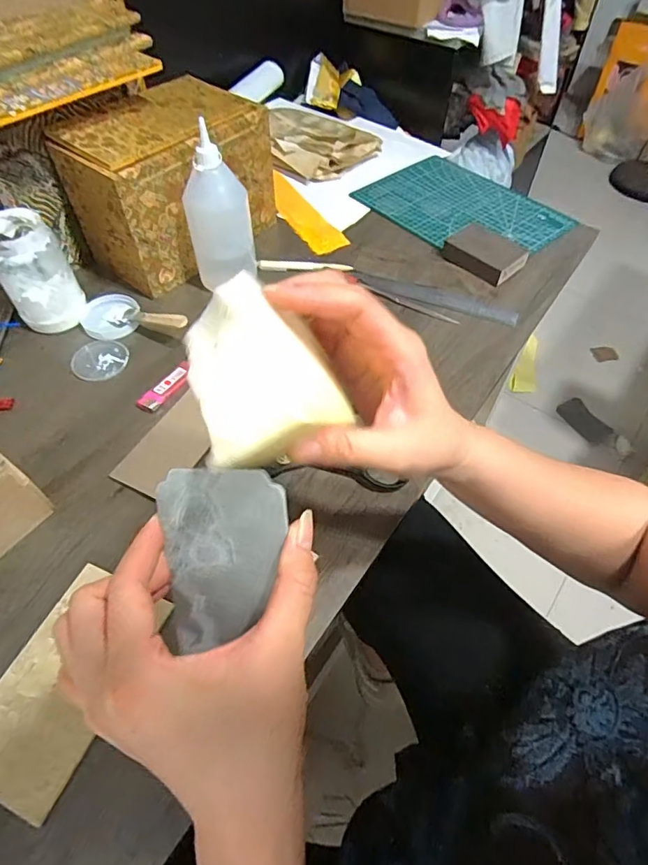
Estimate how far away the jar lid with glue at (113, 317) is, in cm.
61.6
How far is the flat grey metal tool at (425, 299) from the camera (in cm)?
66.1
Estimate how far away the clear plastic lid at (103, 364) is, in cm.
57.2
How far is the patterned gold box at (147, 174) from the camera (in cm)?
64.6
